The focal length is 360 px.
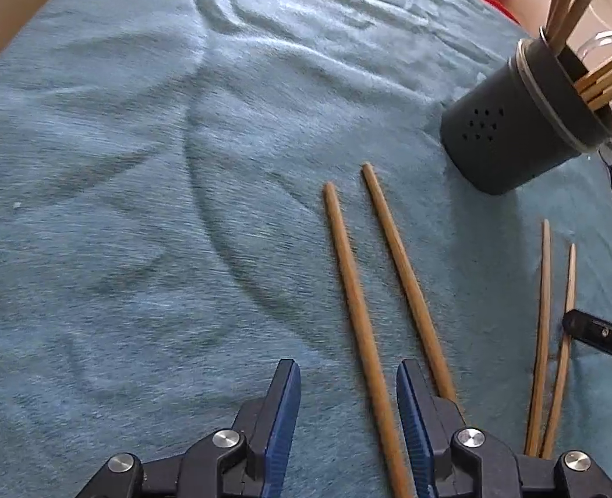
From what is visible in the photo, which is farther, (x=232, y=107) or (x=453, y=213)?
(x=453, y=213)

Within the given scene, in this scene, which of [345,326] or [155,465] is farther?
[345,326]

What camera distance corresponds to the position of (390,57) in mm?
237

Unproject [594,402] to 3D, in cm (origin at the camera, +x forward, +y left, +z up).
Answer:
(20.1, -23.3, -12.2)

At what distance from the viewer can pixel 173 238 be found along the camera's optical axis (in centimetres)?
14.2

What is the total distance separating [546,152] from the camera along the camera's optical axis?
170 millimetres

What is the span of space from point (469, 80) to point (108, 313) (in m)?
0.32

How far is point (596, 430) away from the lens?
0.19 meters

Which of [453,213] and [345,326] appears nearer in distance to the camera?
[345,326]

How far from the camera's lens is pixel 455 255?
0.19 m

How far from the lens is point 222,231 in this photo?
5.93 inches

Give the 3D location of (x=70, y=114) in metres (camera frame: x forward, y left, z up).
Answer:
(0.141, 0.119, 0.068)

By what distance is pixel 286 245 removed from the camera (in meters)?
0.16

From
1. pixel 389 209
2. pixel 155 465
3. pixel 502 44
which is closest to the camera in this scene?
pixel 155 465

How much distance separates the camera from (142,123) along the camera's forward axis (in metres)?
0.15

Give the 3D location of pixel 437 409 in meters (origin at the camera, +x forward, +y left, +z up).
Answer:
(0.084, -0.034, -0.043)

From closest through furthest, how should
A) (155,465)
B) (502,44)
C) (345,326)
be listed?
(155,465) < (345,326) < (502,44)

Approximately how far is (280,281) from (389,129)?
0.12 m

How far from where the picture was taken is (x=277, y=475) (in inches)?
2.79

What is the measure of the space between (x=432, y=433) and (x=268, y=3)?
0.885 ft

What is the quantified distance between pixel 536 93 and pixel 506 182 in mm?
72

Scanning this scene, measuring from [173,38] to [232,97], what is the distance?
0.203 feet

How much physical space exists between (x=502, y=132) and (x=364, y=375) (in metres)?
0.16
